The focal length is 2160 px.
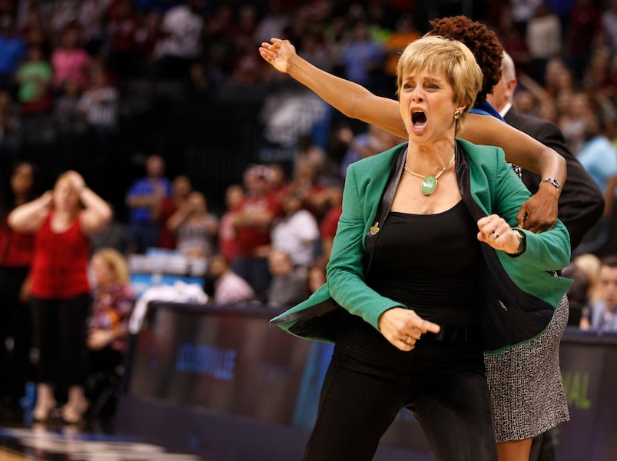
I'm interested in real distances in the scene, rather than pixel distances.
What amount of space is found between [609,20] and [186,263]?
6.51 m

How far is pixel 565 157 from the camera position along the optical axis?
845cm

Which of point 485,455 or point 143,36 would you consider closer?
point 485,455

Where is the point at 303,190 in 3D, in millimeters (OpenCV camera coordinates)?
(-48, -422, 22625)

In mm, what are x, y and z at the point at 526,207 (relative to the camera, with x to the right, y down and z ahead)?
(646, -69, 6402)

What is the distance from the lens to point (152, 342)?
17562mm

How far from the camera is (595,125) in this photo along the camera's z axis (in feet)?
60.7

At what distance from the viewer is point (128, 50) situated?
3588 cm

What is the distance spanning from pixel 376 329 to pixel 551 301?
1.81 feet

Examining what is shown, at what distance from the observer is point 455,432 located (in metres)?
6.43

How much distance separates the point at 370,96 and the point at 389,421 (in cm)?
138

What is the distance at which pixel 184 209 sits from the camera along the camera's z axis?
84.5 feet

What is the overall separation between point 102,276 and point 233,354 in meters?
4.54

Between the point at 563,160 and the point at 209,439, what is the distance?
8.76 meters

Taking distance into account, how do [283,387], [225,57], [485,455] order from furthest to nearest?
1. [225,57]
2. [283,387]
3. [485,455]

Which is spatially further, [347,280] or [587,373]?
[587,373]

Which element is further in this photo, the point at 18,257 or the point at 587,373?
the point at 18,257

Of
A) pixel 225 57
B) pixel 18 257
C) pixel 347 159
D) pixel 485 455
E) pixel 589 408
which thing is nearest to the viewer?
pixel 485 455

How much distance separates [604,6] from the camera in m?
26.1

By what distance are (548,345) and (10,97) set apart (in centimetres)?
2983

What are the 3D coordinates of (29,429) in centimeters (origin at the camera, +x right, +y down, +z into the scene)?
(-226, 161, 1752)

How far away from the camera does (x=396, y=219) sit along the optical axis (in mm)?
6598

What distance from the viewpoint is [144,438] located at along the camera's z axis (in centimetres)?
1678
